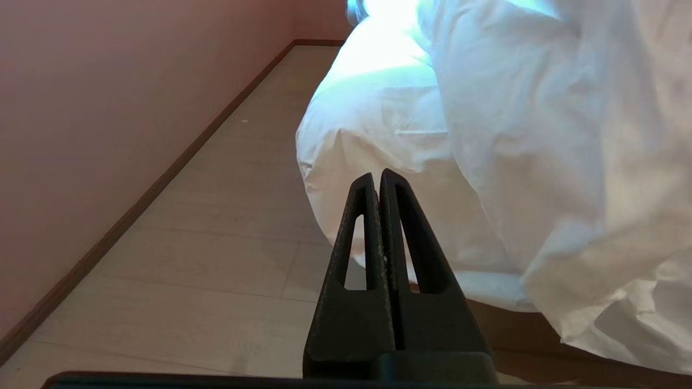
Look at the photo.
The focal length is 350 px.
Prompt: Distance from camera to point (113,208): does it exceed 200 cm? Answer yes or no.
Response: No

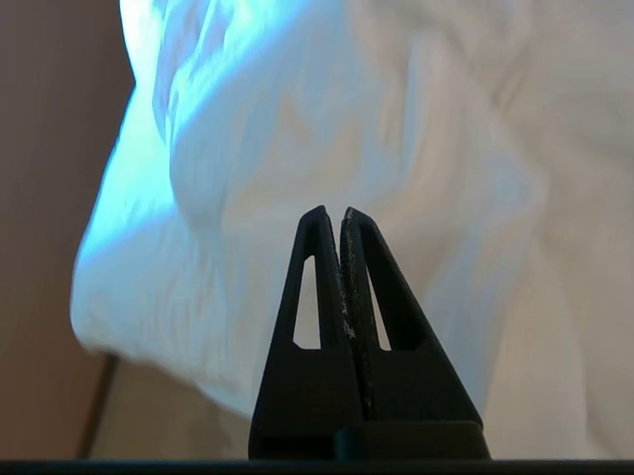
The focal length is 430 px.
Prompt: Distance from camera to point (547,47): does it exceed 13 cm? Answer yes or no.
Response: Yes

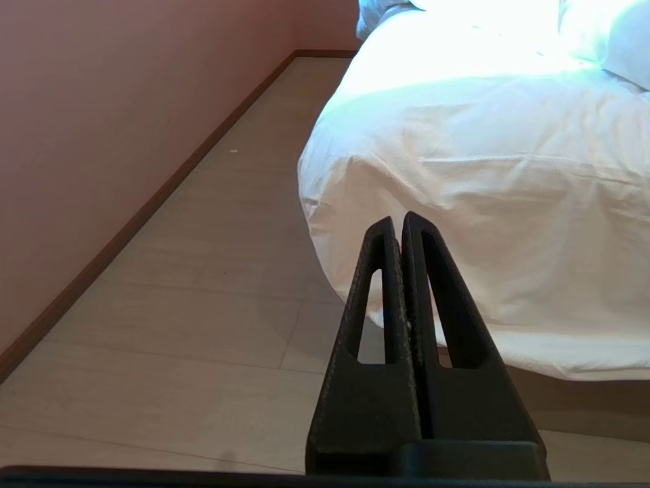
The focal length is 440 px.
Prompt: Distance from camera to point (545,135): does it exceed 21 cm? Answer yes or no.
Response: Yes

